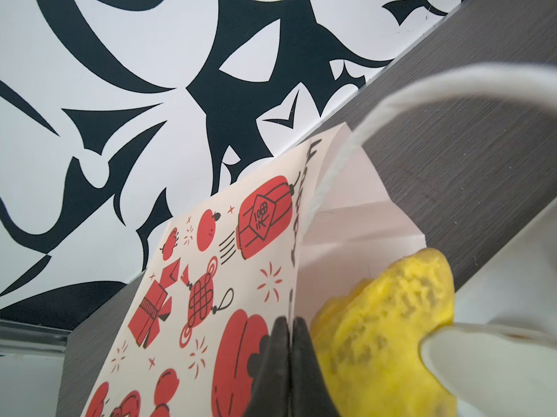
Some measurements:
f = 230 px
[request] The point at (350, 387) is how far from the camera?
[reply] 11.8 centimetres
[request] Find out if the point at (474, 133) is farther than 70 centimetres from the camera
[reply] No
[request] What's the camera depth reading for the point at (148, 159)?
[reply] 37.9 centimetres
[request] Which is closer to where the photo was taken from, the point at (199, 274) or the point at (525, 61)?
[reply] The point at (199, 274)
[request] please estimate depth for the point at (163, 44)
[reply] 30.7 centimetres
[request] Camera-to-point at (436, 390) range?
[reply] 11.7 centimetres
